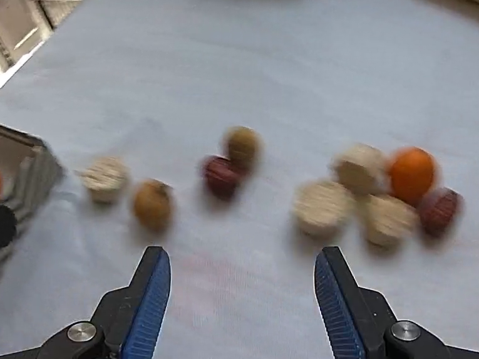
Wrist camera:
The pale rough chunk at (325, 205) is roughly 3.1 centimetres across.
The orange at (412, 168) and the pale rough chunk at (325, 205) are 5.3 centimetres apart.
